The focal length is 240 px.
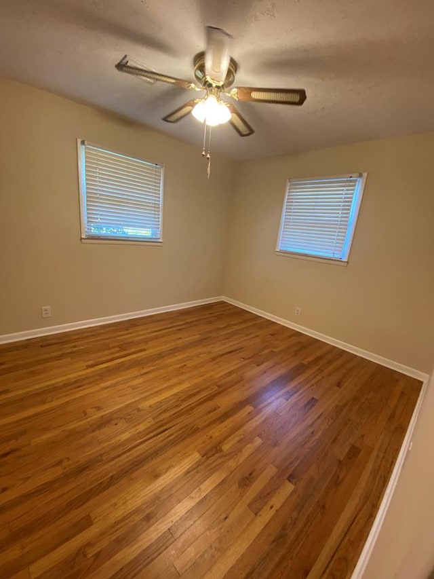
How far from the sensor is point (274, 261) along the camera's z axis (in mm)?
3748

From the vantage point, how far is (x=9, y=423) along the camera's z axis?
61.7 inches

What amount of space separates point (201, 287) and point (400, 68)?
11.1ft

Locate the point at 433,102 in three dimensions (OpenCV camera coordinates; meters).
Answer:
(1.70, -1.46, 1.85)

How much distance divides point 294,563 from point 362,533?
40 cm

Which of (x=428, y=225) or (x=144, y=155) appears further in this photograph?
(x=144, y=155)

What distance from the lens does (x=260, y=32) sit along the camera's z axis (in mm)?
1360

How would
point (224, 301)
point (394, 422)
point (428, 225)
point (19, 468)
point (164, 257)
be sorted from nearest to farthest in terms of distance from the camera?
point (19, 468), point (394, 422), point (428, 225), point (164, 257), point (224, 301)

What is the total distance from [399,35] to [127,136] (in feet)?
8.57

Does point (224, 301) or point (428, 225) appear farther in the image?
point (224, 301)

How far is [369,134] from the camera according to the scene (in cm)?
250

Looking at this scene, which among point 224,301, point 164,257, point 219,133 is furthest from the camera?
point 224,301

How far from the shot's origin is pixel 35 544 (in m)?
1.02

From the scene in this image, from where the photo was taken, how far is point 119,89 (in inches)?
82.0

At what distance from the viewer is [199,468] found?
1.39 metres

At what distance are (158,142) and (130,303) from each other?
2200 millimetres

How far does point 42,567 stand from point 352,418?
203cm

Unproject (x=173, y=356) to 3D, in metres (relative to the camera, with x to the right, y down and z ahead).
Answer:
(-0.46, 0.72, 2.54)

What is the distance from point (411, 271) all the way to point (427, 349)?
85 cm

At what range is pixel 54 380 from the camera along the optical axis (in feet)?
6.61

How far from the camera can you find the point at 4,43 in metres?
1.61

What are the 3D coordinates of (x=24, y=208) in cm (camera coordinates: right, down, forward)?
(-193, -81, 236)

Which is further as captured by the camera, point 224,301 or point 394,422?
point 224,301
